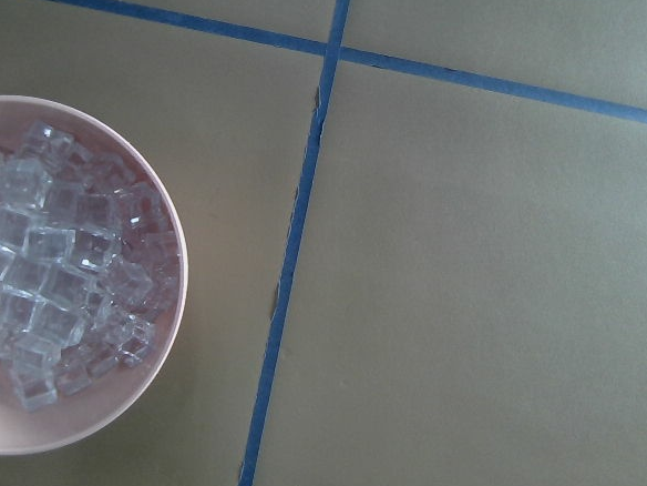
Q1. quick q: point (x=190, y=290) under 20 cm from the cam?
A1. Nope.

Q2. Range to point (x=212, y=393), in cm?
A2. The depth is 39 cm.

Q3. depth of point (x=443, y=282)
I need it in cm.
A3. Approximately 39 cm.

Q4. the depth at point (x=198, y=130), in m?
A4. Looks like 0.38 m.

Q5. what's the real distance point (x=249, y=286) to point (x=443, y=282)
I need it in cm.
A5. That's roughly 15 cm.

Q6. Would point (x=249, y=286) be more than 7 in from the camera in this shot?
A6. Yep.

